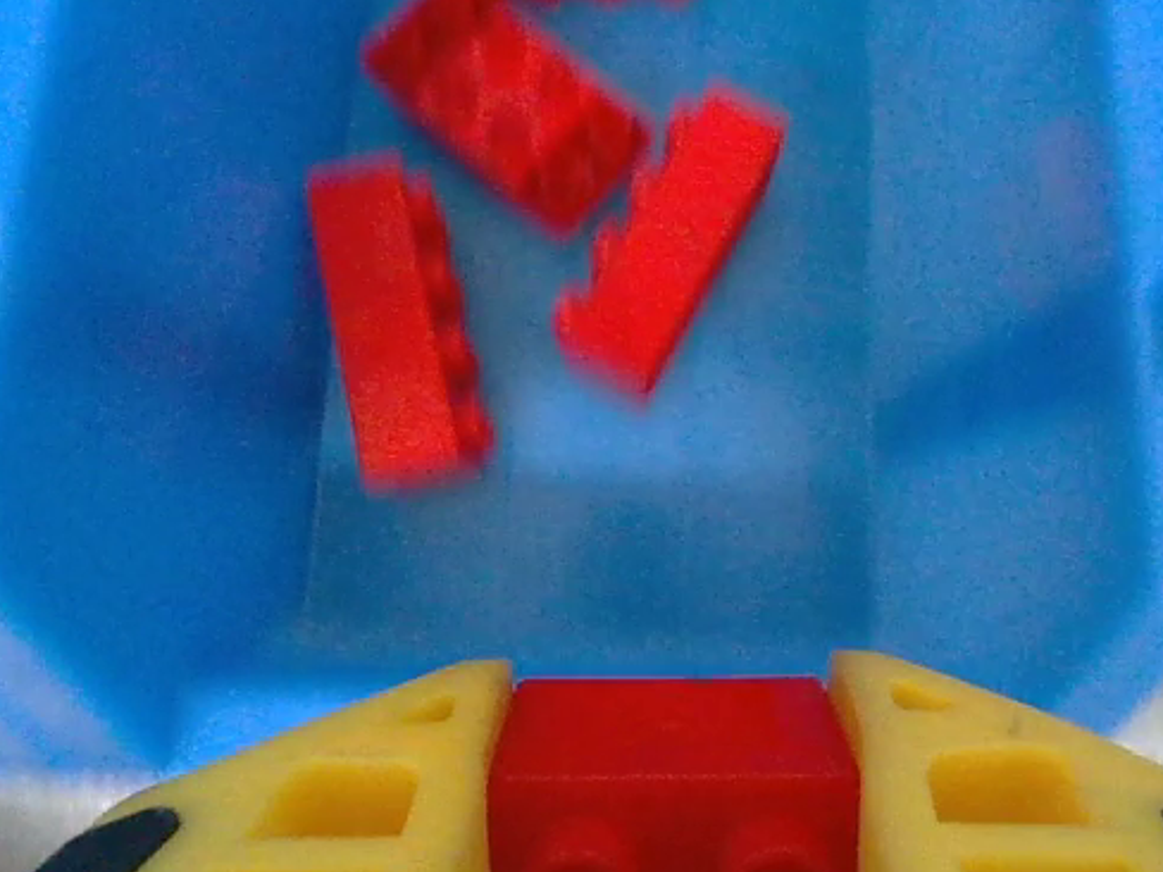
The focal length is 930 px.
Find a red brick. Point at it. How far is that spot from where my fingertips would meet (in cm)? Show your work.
Where the fingertips would meet: at (669, 708), depth ≈ 9.3 cm
Red brick: at (673, 808), depth ≈ 7.1 cm
Ahead = object depth − fingertip depth = 7.1 − 9.3 = -2.2 cm
Right of the fingertips ≈ 0.0 cm
Down from the fingertips ≈ 0.0 cm
Total distance = √(ahead² + right² + down²) = √((-2.2)² + 0.0² + 0.0²) = 2.2 cm
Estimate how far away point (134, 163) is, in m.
0.131
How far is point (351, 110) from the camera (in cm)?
22.1
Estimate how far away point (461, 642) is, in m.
0.201
